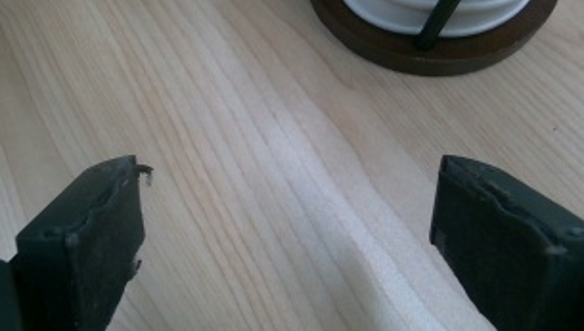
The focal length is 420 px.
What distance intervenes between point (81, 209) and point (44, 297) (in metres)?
0.015

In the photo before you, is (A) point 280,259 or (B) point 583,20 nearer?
(A) point 280,259

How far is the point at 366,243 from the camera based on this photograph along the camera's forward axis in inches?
6.06

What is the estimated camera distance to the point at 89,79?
0.580ft

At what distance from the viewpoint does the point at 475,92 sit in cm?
17.6

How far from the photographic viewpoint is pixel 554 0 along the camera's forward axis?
178 millimetres

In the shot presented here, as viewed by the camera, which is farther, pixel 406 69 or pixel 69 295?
pixel 406 69

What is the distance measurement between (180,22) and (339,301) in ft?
0.455

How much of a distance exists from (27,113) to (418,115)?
165 mm

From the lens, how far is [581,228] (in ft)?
0.229

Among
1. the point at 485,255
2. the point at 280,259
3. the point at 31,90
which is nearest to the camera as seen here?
the point at 485,255

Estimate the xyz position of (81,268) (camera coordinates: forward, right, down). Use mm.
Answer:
(62, -33, 16)

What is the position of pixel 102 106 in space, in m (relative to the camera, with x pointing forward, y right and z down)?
(0.172, -0.082, -0.026)

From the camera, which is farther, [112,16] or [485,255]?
[112,16]

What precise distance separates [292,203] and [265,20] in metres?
0.087

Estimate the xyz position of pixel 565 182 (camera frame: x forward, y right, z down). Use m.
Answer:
(0.164, 0.101, 0.006)

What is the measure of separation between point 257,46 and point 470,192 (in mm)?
123

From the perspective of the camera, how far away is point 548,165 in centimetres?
16.6

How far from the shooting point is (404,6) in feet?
0.516

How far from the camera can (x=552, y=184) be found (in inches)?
6.42

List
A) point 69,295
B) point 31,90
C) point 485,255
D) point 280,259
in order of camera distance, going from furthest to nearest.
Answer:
point 31,90 > point 280,259 > point 485,255 > point 69,295

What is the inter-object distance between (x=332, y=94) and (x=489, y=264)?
10.6 centimetres

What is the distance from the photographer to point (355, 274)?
150 millimetres
